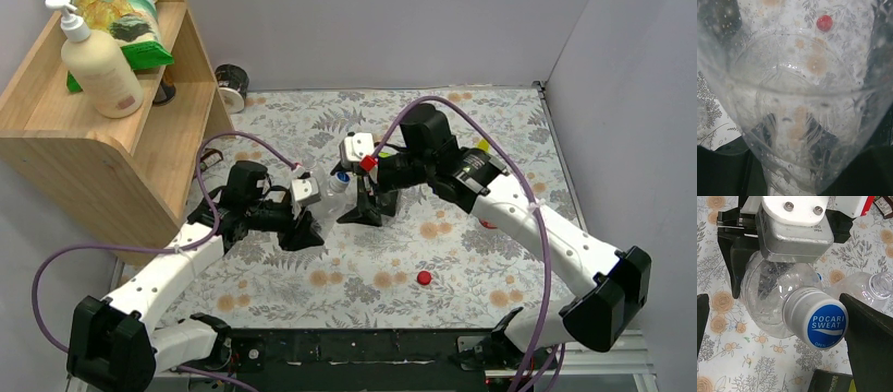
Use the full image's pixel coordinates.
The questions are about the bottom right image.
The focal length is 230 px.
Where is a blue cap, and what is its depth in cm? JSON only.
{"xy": [828, 324], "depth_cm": 12.1}
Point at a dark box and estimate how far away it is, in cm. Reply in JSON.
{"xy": [833, 390], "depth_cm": 31.5}
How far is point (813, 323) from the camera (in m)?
0.119
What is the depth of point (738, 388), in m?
0.377
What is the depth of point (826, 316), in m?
0.119
